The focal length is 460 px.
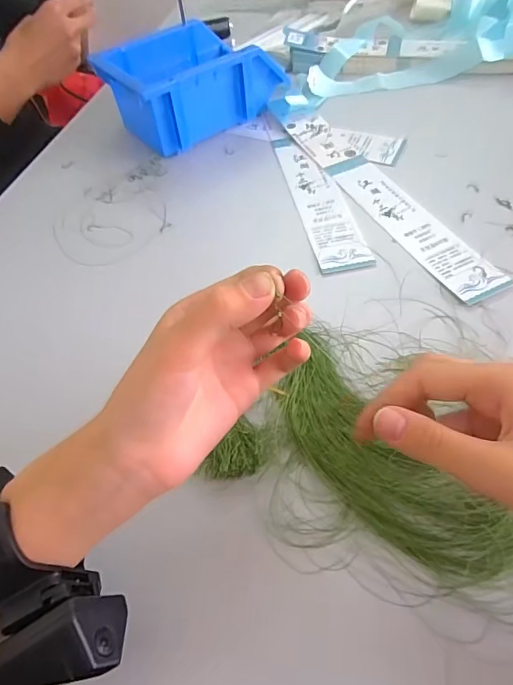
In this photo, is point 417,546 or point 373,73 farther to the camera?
point 373,73

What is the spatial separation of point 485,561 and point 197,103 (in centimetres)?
47.3

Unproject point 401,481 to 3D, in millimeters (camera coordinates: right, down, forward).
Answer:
(86, 83, 274)

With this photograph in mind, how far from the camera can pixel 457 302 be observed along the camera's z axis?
35.8 cm

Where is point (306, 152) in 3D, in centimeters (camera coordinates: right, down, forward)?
(5.4, -20.4, 49.4)

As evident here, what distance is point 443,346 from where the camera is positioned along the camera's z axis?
33.4 centimetres

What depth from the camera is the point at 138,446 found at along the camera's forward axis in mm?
197

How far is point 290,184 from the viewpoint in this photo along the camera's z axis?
0.464 m

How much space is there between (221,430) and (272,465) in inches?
2.70

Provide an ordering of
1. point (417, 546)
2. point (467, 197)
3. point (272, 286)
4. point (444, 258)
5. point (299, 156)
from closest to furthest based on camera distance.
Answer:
point (272, 286)
point (417, 546)
point (444, 258)
point (467, 197)
point (299, 156)

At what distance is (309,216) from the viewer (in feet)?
1.424

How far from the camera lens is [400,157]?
18.68 inches

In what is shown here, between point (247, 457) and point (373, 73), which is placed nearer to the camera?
point (247, 457)

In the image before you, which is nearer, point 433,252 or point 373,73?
point 433,252

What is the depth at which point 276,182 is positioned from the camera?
46.9 cm

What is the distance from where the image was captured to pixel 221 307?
0.610 ft

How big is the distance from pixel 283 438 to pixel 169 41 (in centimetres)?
48.2

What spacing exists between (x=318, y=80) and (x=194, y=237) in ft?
0.935

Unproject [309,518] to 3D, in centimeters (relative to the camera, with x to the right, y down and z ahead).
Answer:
(3.1, 10.3, 27.0)

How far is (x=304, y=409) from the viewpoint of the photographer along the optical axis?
1.003ft

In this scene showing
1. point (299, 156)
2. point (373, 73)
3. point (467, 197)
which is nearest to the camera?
point (467, 197)

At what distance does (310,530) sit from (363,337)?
0.476 feet

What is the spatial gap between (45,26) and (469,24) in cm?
55.2
